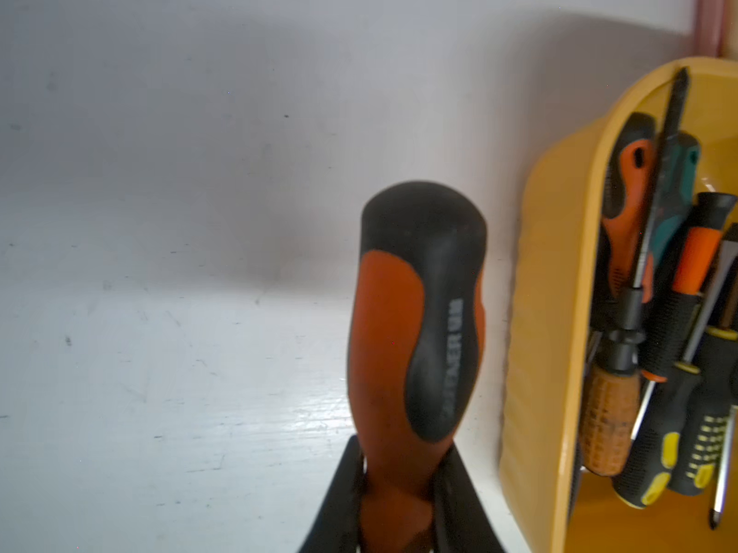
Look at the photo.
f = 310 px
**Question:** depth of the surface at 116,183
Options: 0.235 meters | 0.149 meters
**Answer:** 0.149 meters

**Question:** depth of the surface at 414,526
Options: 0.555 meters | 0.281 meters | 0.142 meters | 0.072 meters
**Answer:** 0.072 meters

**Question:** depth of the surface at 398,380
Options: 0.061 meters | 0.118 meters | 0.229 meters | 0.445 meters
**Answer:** 0.061 meters

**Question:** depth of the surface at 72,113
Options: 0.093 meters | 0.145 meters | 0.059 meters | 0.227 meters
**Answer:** 0.145 meters

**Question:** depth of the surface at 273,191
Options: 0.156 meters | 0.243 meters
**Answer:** 0.156 meters

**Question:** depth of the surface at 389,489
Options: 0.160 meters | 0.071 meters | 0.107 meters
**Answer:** 0.071 meters

